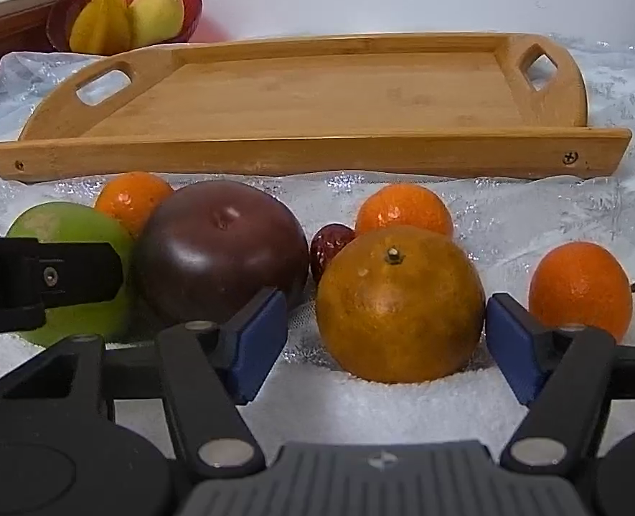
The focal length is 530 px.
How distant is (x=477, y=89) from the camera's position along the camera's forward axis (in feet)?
1.163

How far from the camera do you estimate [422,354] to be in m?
0.151

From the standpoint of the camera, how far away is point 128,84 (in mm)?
430

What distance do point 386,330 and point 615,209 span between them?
147 millimetres

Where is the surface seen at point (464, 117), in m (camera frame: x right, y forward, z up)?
(0.090, 0.313, 0.086)

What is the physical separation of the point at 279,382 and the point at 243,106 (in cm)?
25.1

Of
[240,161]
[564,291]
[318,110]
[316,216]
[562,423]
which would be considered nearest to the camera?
[562,423]

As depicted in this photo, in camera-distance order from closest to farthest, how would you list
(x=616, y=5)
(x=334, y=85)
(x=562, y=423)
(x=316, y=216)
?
(x=562, y=423) < (x=316, y=216) < (x=334, y=85) < (x=616, y=5)

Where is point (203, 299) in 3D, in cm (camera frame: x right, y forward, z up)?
(-3.8, 17.6, -1.4)

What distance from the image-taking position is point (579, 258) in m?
0.156

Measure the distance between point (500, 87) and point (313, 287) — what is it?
244 mm

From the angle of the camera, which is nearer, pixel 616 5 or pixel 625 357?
pixel 625 357

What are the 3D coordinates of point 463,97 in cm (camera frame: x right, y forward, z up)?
(9.9, 34.5, 10.9)

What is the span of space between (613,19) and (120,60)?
689 millimetres

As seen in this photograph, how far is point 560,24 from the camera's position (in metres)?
0.682

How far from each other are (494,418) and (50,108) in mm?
349

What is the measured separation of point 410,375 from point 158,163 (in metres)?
0.192

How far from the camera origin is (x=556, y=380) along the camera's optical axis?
0.076 metres

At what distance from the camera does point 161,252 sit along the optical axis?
181 millimetres

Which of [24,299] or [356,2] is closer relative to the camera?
[24,299]

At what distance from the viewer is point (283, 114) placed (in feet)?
1.133

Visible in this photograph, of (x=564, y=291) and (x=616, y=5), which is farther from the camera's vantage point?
(x=616, y=5)

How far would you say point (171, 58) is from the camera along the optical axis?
49.4 cm
